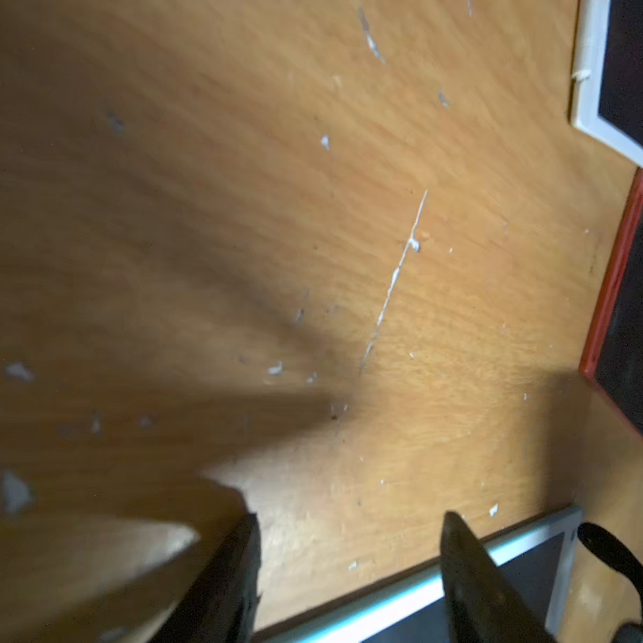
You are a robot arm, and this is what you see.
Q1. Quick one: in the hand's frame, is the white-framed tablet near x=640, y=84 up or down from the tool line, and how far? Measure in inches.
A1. up by 4.4 in

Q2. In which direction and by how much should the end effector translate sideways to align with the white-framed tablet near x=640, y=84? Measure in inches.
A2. right by 7.4 in

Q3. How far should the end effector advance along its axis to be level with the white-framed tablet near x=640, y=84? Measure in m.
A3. 0.203 m

